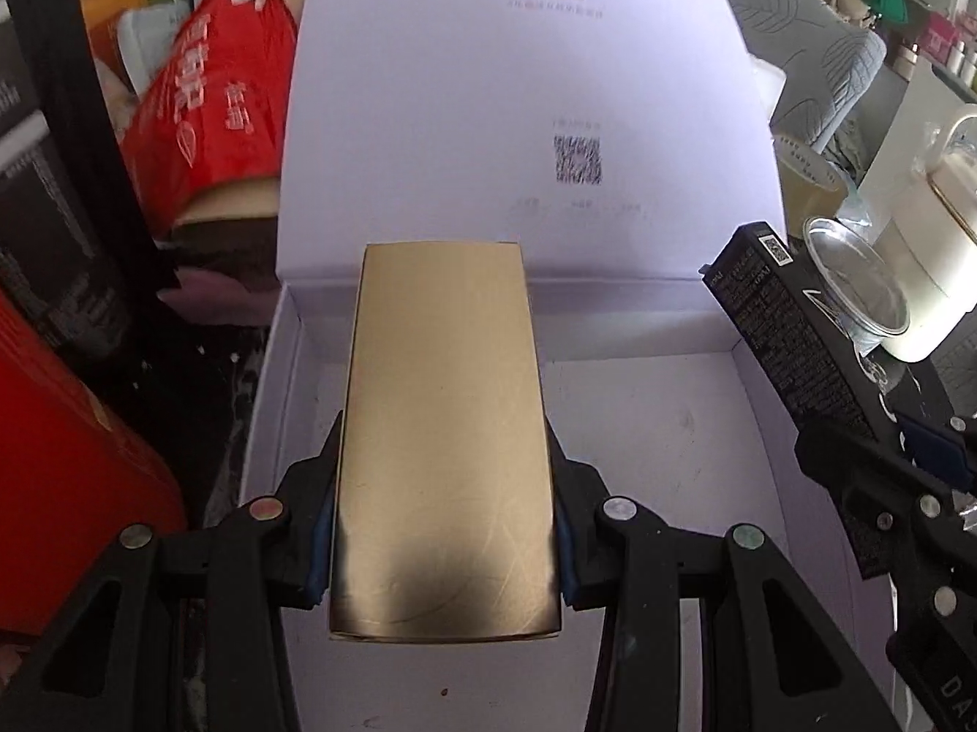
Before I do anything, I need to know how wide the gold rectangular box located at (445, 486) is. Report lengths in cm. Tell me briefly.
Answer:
Around 4.3 centimeters across.
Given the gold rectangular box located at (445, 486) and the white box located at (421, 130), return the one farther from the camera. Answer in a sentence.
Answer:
The white box is the farther one.
